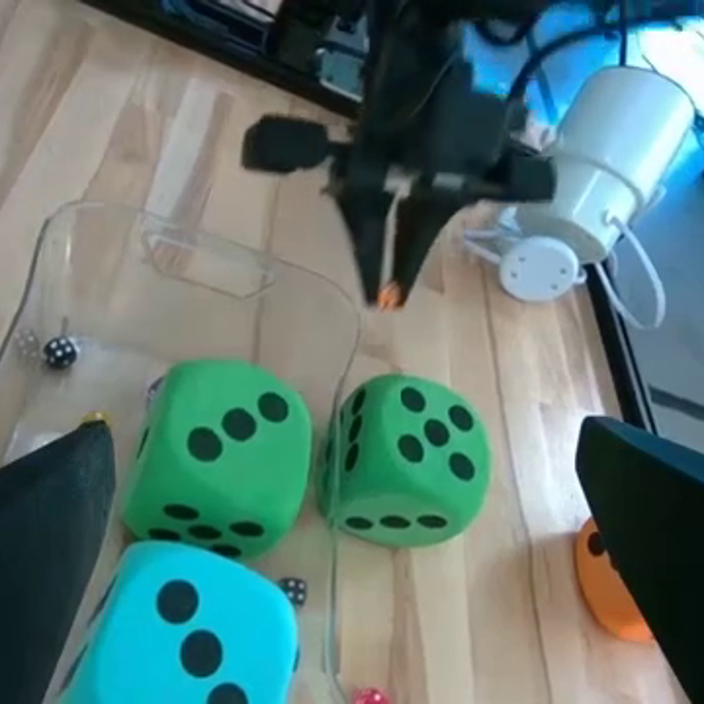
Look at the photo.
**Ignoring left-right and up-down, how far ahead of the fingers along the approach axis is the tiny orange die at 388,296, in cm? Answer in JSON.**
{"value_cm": 28.7}

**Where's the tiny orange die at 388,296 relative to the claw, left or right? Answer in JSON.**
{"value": "right"}

